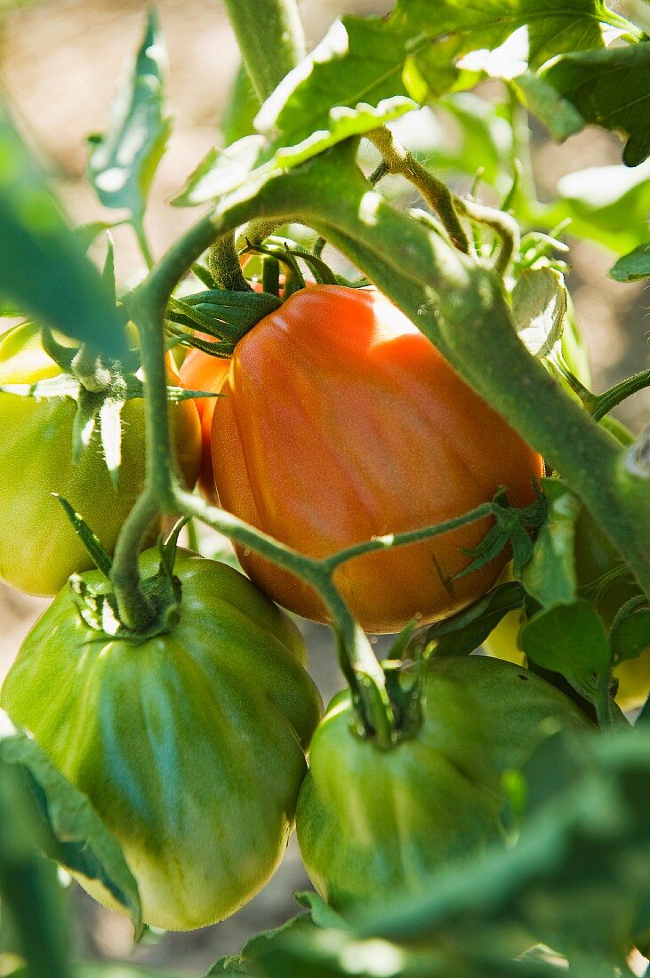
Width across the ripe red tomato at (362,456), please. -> 98 mm or so.
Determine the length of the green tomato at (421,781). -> It's about 72 mm long.
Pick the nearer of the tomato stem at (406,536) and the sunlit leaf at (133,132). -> The tomato stem sits closer.
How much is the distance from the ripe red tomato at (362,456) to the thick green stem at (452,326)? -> I'd say 64 mm.
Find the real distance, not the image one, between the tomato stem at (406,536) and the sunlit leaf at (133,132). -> 162 mm
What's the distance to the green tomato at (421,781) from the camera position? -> I'd say 346 mm.
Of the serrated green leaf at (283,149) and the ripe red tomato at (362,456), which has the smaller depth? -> That would be the serrated green leaf.
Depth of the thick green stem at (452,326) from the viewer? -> About 358 mm.
